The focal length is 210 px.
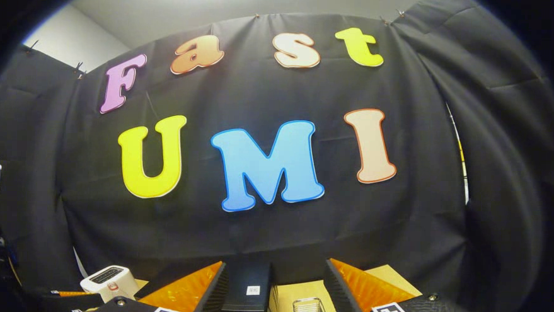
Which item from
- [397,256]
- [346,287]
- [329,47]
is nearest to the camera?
[346,287]

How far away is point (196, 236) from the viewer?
23.72 inches

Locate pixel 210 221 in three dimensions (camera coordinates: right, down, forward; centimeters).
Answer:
(-22.2, 24.4, 61.4)

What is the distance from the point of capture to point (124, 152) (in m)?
0.625

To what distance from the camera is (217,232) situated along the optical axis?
608 mm

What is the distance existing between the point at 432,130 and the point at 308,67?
1.898 feet

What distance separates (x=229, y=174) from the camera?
639 mm

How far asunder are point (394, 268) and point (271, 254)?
0.500 m

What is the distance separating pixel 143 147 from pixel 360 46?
1.035 m

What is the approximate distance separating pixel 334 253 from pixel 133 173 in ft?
2.633

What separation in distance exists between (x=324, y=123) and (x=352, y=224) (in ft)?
1.315

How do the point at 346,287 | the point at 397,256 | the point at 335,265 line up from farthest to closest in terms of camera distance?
the point at 397,256, the point at 335,265, the point at 346,287

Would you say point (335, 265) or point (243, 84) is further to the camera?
point (243, 84)

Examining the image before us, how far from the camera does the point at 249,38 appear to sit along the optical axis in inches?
28.73

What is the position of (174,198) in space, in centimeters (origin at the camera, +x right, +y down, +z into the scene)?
(-35.4, 16.0, 61.9)

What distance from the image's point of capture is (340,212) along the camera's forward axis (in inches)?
24.72

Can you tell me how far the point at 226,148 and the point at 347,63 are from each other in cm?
61.4

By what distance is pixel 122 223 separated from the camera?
0.589 m

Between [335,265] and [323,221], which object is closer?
[335,265]

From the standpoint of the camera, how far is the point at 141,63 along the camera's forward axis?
69.2cm

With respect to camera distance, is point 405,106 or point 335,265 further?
point 405,106

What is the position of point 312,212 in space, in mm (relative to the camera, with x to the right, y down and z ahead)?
(117, 208, 628)

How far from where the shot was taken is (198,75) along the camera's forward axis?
687 millimetres
